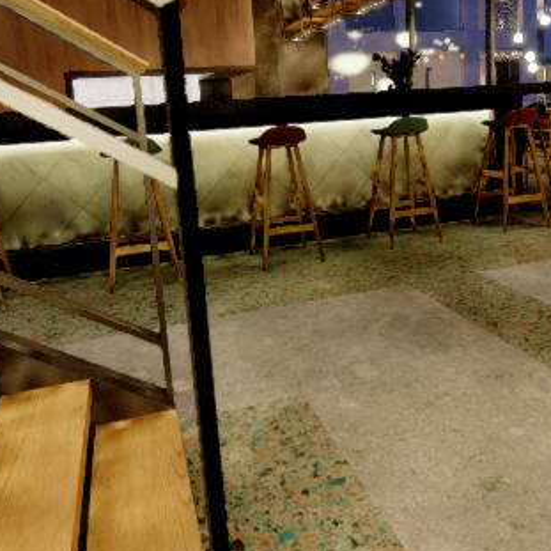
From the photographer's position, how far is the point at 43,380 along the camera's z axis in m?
1.87

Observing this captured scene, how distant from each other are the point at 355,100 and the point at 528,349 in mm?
2360

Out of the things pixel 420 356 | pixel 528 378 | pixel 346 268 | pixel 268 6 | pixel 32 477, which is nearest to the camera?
pixel 32 477

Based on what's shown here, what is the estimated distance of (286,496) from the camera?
179 centimetres

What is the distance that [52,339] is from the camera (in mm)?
3153

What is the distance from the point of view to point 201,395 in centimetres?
72

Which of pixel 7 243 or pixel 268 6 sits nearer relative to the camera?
pixel 7 243

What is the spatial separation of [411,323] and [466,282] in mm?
731

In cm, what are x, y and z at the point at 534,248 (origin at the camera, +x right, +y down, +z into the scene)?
(189, -21, 401)

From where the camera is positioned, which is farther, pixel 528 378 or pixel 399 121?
pixel 399 121

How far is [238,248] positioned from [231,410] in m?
2.45

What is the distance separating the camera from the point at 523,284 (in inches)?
131

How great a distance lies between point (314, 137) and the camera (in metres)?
4.63

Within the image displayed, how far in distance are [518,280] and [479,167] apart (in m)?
2.06

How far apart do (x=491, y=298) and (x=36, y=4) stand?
2633mm

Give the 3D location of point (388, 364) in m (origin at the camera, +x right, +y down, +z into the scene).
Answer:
(0.50, 0.37, 2.53)

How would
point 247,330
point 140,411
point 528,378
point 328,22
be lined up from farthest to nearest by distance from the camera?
1. point 328,22
2. point 247,330
3. point 528,378
4. point 140,411

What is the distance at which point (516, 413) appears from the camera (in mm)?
2071

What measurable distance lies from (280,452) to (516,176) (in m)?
4.15

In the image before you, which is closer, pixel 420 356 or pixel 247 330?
pixel 420 356

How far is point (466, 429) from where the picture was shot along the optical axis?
2.01 metres

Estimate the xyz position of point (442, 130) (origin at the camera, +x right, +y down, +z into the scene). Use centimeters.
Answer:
(152, -133, 491)

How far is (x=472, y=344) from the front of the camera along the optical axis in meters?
2.63
